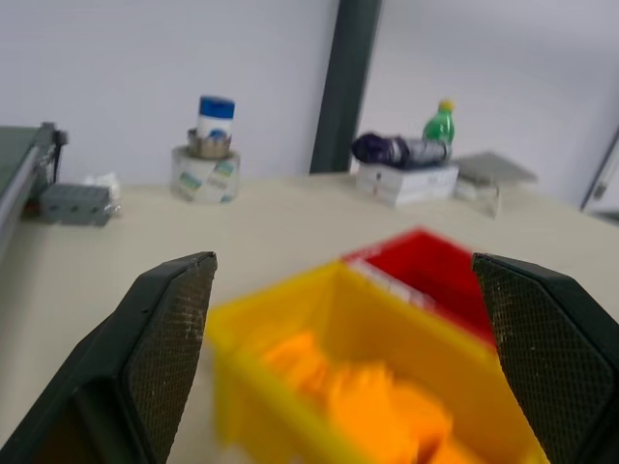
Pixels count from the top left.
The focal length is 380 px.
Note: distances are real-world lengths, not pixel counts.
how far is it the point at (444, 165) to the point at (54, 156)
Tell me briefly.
61.5 cm or so.
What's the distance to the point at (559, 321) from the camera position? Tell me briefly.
Around 6.8 cm.
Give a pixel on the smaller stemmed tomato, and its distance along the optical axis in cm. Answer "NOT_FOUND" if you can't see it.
NOT_FOUND
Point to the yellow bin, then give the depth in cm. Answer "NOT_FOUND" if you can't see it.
(289, 333), 25.0 cm
